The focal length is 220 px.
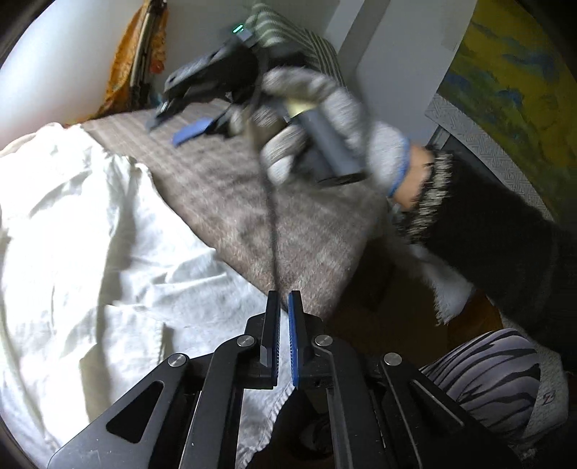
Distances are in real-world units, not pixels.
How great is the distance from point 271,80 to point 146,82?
1.545 ft

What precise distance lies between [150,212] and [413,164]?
0.255 meters

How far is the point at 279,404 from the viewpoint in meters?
0.121

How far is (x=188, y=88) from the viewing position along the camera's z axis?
0.142 metres

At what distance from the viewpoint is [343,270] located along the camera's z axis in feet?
0.811

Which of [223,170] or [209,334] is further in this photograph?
[223,170]

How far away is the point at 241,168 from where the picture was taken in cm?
32.3

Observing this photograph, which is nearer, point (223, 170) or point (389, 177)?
point (389, 177)

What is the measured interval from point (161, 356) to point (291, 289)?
0.129 m

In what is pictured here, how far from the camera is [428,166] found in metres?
0.163

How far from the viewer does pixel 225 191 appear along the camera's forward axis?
0.270 metres

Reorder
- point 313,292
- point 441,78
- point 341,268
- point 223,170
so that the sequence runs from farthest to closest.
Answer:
point 441,78 > point 223,170 > point 341,268 > point 313,292

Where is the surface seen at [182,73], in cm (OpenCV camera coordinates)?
(-8.7, -13.9, 13.3)

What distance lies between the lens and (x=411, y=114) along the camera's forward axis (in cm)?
99.2

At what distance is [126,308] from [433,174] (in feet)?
0.879

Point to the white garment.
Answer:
(90, 235)

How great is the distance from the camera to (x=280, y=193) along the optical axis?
31.0 cm

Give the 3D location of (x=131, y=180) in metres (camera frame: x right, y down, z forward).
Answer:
(-0.185, -0.070, 0.214)
